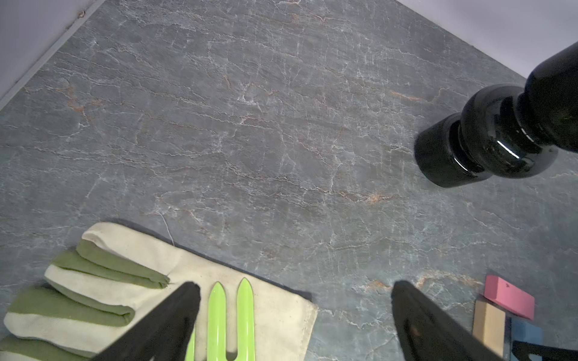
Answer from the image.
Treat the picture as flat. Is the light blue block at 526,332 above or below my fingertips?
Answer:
below
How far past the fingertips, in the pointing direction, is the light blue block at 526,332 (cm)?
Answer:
7.1 cm
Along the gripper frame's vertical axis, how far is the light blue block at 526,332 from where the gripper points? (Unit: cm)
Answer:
16.9 cm down
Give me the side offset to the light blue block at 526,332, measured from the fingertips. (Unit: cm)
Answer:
27.3 cm right
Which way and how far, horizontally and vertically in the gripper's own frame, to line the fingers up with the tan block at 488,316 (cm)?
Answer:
23.9 cm right and 16.5 cm down
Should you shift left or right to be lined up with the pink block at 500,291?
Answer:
right
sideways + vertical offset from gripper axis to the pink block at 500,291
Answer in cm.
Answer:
26.7 cm right and 15.0 cm down
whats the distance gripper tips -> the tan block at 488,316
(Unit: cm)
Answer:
30.3 cm
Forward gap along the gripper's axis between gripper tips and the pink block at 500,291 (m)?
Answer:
0.107 m
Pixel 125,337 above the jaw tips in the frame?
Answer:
no
